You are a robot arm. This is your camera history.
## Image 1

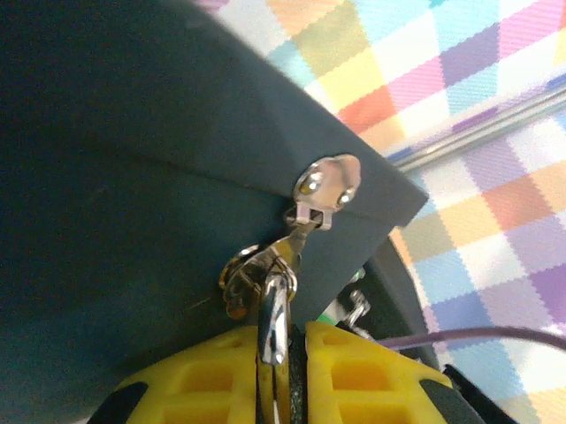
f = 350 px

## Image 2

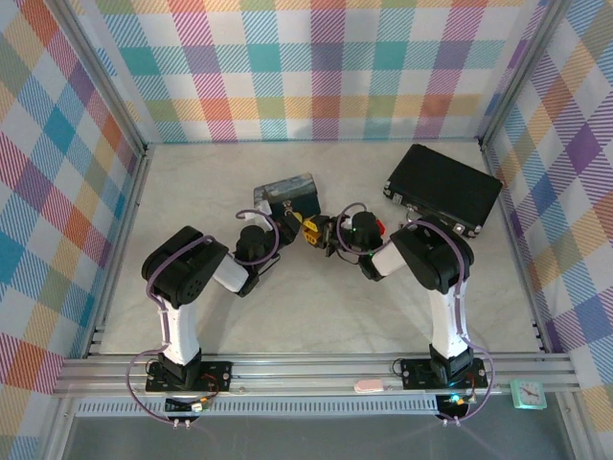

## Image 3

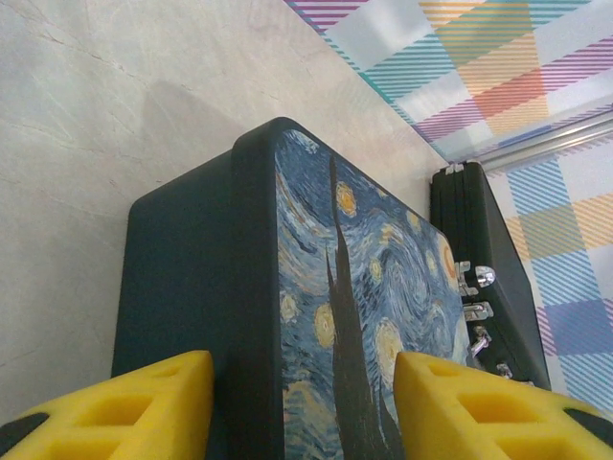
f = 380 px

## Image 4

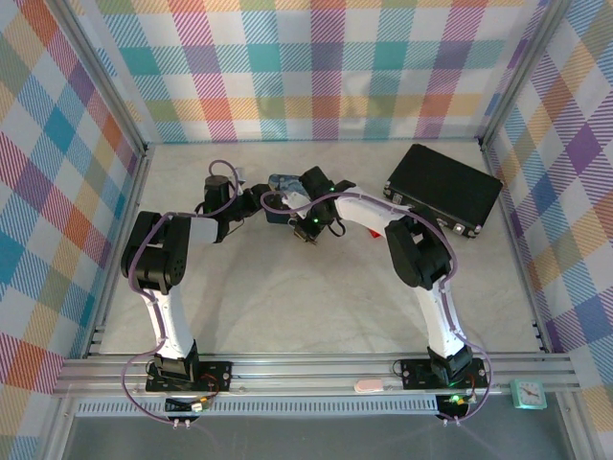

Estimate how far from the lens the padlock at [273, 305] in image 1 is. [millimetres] The padlock at [273, 305] in image 1 sits about 68 millimetres away.
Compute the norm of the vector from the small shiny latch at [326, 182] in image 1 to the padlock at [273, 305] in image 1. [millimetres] It's about 33 millimetres.
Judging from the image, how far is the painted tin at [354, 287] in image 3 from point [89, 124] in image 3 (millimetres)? Looks like 116 millimetres.
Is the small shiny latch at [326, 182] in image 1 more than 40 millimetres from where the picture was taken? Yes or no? Yes.
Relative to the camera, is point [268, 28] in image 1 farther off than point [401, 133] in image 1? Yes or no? No.
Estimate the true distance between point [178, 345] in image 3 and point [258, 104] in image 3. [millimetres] 172 millimetres or so.
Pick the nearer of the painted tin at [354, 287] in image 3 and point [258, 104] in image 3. Looks like the painted tin at [354, 287] in image 3.
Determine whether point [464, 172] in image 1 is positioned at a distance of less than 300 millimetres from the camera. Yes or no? No.
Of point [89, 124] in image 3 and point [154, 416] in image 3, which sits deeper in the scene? Point [89, 124] in image 3 is further away.
